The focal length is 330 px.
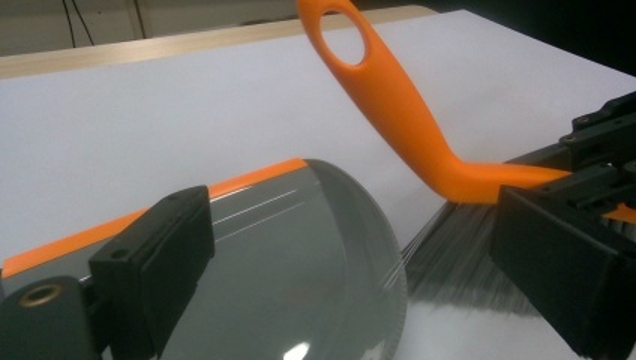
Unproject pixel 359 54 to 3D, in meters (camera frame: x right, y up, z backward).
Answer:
(0.050, 0.154, -0.399)

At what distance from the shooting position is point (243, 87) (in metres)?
0.313

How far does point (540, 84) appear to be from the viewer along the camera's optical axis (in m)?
0.404

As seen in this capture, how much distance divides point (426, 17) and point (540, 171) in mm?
480

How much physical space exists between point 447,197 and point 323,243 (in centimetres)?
7.6

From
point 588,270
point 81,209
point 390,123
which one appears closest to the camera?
point 588,270

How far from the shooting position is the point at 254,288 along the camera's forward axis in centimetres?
16.9

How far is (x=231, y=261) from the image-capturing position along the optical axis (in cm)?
17.7

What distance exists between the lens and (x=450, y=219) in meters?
0.220

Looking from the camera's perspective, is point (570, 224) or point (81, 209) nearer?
point (570, 224)

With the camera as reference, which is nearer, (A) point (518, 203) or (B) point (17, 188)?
(A) point (518, 203)

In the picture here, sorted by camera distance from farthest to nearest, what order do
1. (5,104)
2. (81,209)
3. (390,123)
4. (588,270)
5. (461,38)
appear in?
(461,38), (5,104), (81,209), (390,123), (588,270)

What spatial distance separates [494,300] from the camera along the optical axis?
18.2cm

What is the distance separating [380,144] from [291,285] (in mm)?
148

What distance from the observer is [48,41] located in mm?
1047

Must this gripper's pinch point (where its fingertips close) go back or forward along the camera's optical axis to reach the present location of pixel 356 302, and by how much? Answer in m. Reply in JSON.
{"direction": "forward", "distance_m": 0.057}

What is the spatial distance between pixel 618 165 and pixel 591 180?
4.7cm

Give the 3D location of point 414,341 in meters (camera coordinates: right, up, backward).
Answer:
(0.048, -0.080, -0.161)

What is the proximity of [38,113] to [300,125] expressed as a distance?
204 mm

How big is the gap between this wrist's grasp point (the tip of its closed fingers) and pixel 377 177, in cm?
13.5

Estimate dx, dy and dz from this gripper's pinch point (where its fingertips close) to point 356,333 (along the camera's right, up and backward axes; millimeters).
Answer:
(9, -66, -42)

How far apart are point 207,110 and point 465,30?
44.9 cm

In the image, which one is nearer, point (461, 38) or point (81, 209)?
point (81, 209)

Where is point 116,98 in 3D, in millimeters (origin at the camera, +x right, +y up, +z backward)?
(-172, 70, -276)

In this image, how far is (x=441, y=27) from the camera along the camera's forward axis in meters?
0.515

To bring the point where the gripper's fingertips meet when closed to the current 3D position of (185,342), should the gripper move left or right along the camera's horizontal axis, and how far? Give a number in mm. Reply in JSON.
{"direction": "left", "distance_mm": 70}

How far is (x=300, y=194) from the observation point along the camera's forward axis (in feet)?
0.706
